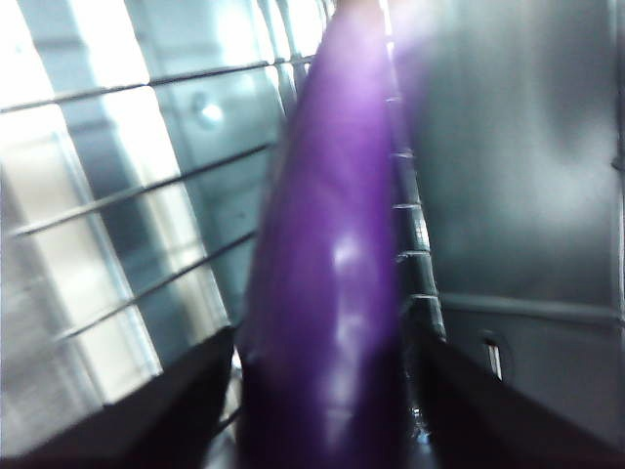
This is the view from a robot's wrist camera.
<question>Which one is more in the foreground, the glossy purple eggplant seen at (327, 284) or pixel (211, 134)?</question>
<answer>The glossy purple eggplant seen at (327, 284).</answer>
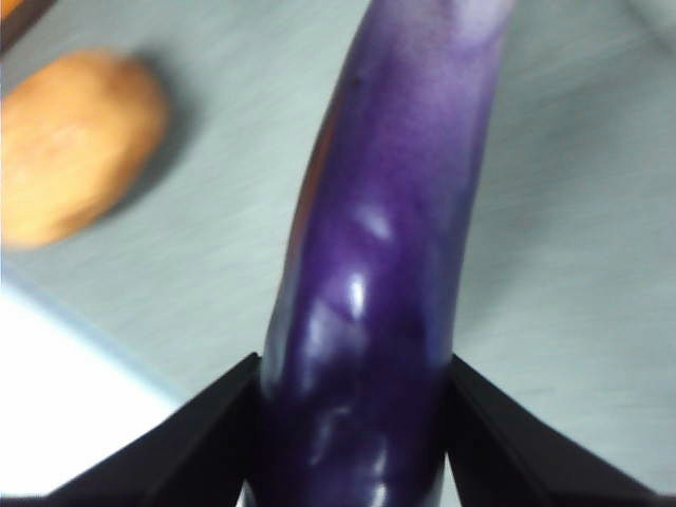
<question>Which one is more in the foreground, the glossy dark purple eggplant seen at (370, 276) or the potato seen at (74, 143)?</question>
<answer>The glossy dark purple eggplant.</answer>
